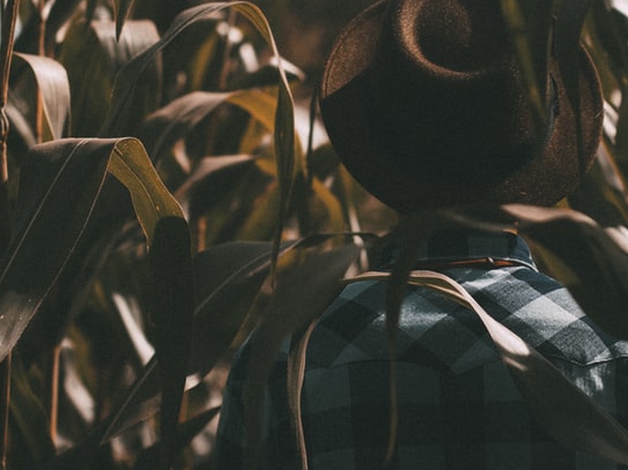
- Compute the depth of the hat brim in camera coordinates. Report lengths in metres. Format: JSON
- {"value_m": 1.193}
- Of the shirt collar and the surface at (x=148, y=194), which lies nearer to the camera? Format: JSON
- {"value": "surface at (x=148, y=194)"}
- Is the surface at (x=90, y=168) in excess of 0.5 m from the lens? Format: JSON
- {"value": true}
